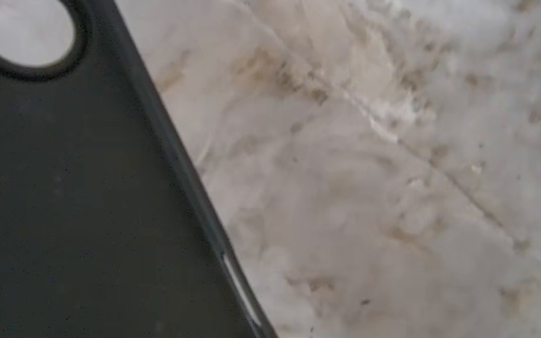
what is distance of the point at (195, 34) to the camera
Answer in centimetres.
14.9 cm
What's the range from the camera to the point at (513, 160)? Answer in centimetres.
11.4 cm
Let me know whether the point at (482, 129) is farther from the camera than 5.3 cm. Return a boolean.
true
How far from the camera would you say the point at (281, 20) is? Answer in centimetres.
14.0 cm
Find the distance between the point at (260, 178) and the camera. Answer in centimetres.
13.7 cm
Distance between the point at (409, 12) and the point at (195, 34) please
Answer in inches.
2.9 in
